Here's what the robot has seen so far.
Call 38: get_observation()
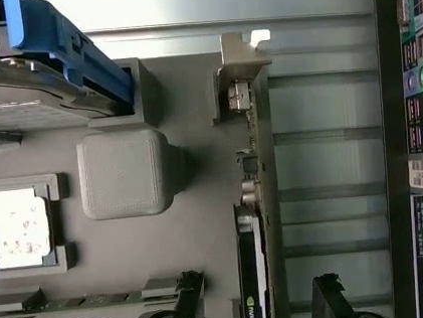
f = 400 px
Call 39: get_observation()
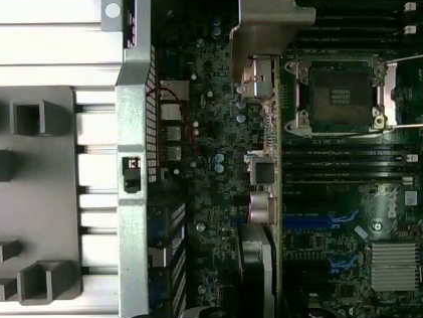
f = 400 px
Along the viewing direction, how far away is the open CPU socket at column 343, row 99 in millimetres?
about 359 mm
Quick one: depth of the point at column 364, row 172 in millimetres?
about 358 mm
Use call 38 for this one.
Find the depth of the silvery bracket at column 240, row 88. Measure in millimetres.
about 189 mm
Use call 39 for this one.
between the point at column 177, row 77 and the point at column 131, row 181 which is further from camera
the point at column 177, row 77
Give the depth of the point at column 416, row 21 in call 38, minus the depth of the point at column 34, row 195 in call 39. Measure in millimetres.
-162 mm
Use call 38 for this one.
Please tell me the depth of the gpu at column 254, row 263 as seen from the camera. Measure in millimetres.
about 194 mm
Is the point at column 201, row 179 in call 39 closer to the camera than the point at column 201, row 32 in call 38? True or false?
false
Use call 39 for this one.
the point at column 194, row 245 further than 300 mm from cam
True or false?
true
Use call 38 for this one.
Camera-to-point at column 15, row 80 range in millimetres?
about 137 mm
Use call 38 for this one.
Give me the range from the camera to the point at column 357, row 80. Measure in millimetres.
about 269 mm
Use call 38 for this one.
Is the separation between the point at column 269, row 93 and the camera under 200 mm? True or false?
false
